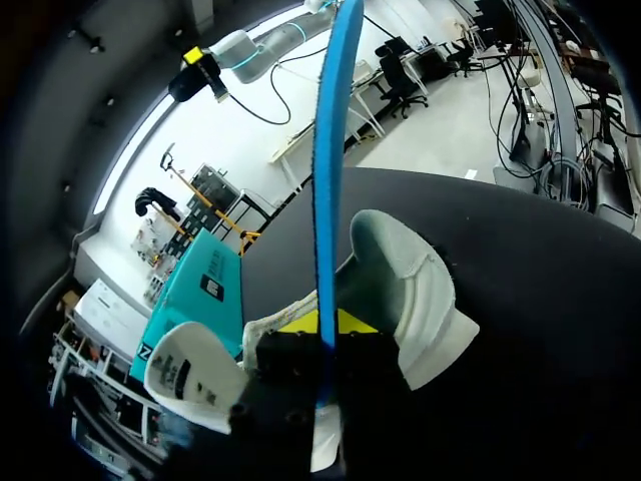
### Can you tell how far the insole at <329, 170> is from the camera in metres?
Roughly 0.07 m

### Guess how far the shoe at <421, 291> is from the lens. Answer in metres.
Roughly 0.10 m

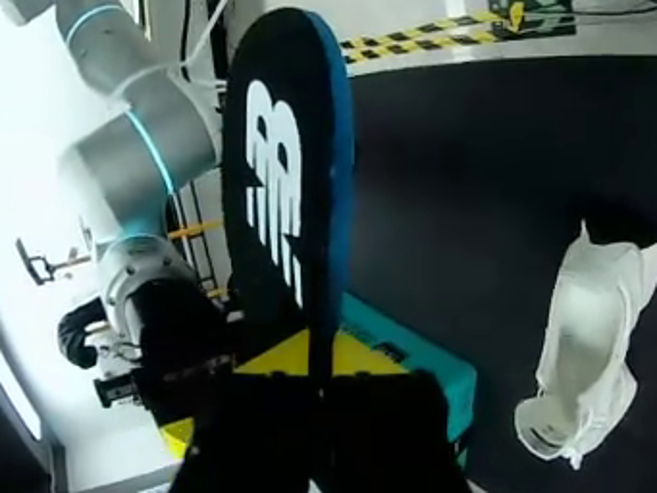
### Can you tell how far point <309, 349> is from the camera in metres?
Roughly 0.10 m

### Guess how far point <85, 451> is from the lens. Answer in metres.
Roughly 2.83 m

